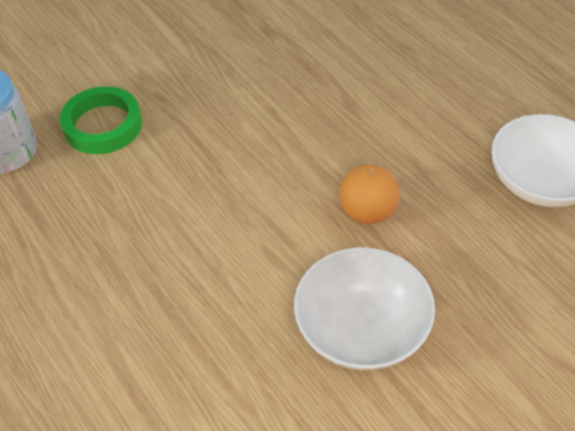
For this image, determine the depth of the bowl at <364, 308>. Answer: About 36.3 inches
Find the depth of the point at <335, 219>. Answer: About 39.6 inches
What distance is the point at <133, 328> from the camera at? Answer: About 36.2 inches
Is the point at <559, 120> in excess of 30 inches from the lens? Return a boolean. Answer: True
Estimate the camera's range to the point at <102, 137>. Answer: About 42.1 inches
